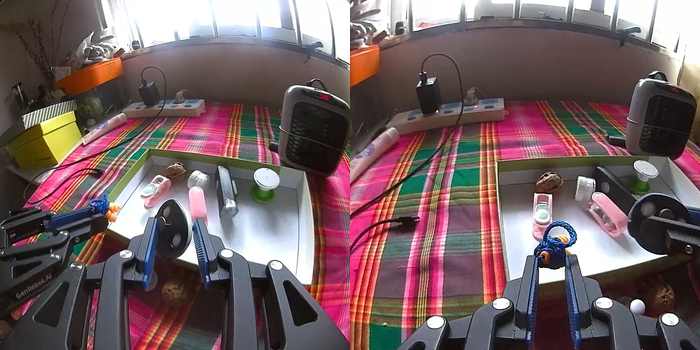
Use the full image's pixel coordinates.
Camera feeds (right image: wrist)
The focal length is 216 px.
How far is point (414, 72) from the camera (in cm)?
38.3
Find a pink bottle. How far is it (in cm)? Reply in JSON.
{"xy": [609, 214], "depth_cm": 20.1}
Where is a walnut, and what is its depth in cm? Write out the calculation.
Position in the image: (550, 181)
Opposite edges: (536, 192), (558, 175)
Size in pixels = sqrt((558 - 536)**2 + (192 - 175)**2) = 28 px
True size ~ 3.0 cm
Depth = focal length * true size / size in pixels = 216 * 3.0 / 28 = 23.1 cm
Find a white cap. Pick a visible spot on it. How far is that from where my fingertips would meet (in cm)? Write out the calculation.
Where the fingertips would meet: pixel (550, 262), depth ~ 13.1 cm
White cap: pixel (585, 187), depth ~ 22.5 cm
Forward = object depth - fingertip depth = 22.5 - 13.1 = 9.4 cm
Right of the fingertips ~ 3.6 cm
Down from the fingertips ~ -5.4 cm
Total distance = sqrt(forward**2 + right**2 + down**2) = sqrt(9.4**2 + 3.6**2 + (-5.4)**2) = 11.4 cm
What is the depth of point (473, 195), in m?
0.235
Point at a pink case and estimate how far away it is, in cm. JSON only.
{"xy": [542, 214], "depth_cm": 19.4}
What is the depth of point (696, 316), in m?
0.150
